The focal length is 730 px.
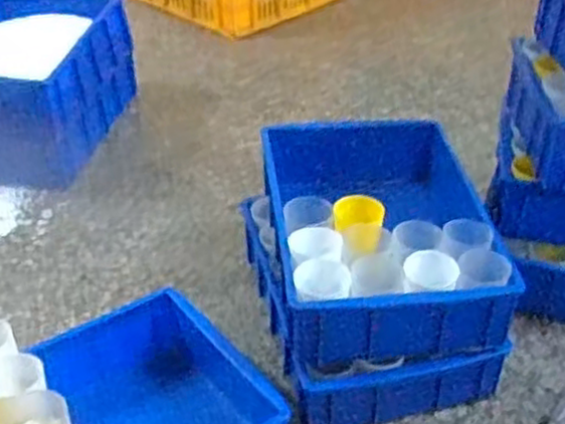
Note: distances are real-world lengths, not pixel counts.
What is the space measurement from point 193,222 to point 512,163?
0.54 metres

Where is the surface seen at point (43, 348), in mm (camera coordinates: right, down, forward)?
(-295, 173, 962)

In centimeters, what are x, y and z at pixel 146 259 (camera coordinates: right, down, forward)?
(-20.8, 7.7, 118.7)

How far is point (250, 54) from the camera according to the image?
1.85 metres

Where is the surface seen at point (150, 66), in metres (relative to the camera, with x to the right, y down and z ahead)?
(-0.289, -0.322, 1.765)

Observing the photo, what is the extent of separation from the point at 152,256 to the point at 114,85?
0.48 meters

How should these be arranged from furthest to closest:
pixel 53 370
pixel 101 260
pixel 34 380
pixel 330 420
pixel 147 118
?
pixel 147 118 > pixel 101 260 > pixel 53 370 > pixel 330 420 > pixel 34 380

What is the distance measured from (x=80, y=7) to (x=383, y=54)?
671mm

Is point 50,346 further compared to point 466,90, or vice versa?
point 466,90

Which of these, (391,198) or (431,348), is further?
(391,198)

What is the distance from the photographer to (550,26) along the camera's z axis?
1053mm

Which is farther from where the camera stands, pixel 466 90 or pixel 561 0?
pixel 466 90

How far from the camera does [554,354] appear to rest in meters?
1.00

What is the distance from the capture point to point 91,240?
1231mm

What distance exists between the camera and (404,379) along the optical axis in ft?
2.83

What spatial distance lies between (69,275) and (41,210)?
199 mm

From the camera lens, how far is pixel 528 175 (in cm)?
101.5

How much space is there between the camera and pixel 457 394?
0.91 metres

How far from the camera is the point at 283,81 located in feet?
5.61

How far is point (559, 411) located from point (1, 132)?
1016 mm

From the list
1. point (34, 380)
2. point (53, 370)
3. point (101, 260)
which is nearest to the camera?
point (34, 380)

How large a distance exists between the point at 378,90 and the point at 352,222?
793 mm

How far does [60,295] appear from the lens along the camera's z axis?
112.2 cm
